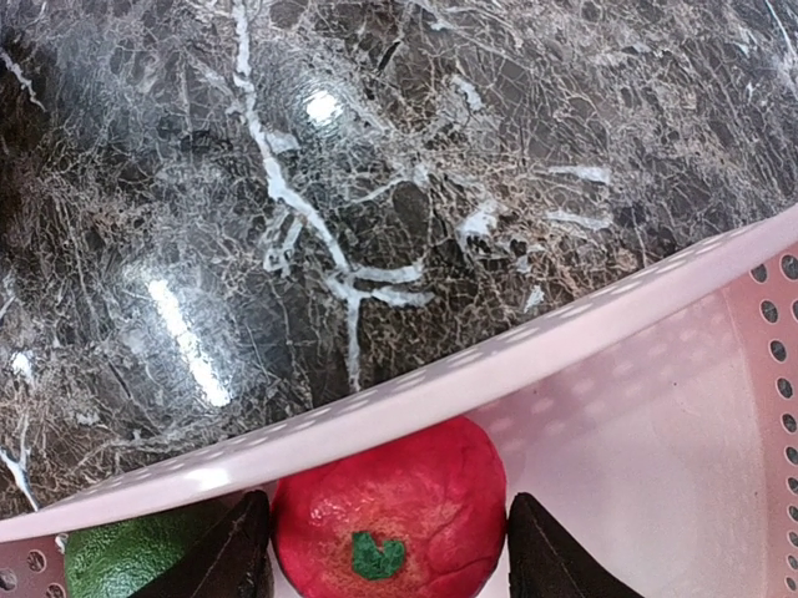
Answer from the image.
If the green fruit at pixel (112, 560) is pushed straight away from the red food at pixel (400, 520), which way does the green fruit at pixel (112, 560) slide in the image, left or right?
left

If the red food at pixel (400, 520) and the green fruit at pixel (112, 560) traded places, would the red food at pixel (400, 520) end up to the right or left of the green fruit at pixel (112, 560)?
left

